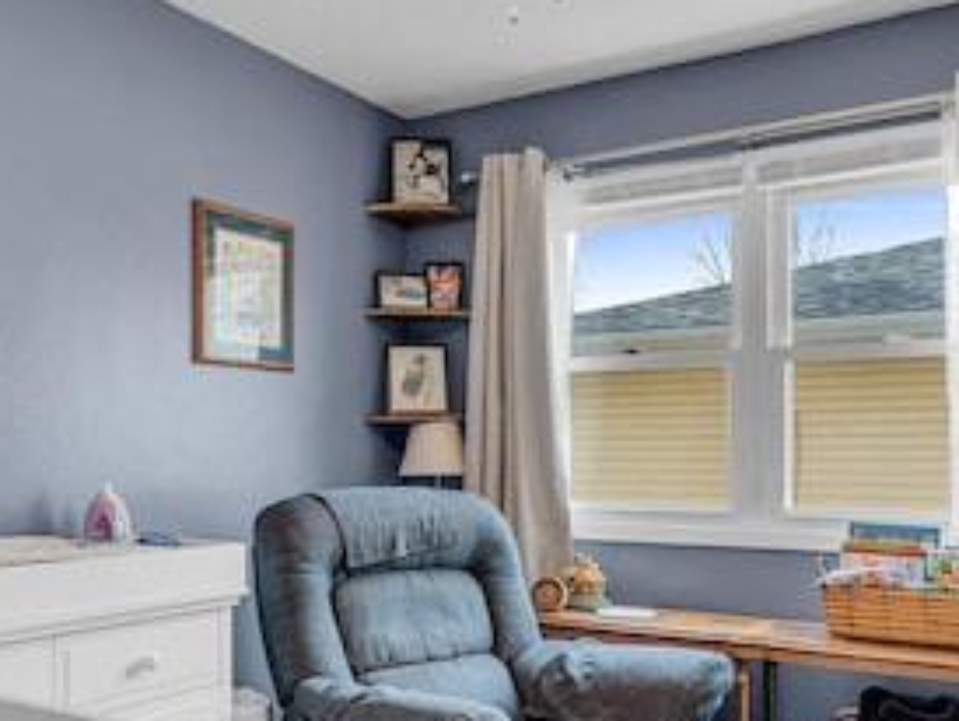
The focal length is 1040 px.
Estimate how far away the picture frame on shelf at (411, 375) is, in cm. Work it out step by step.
Endpoints: (415, 343), (415, 416)
Physical span ≈ 26.8 cm
Span in the image = 416 − 343 = 73 px
Depth = focal length × physical span ÷ span in the image = 1040 × 26.8 ÷ 73 = 381.8 cm
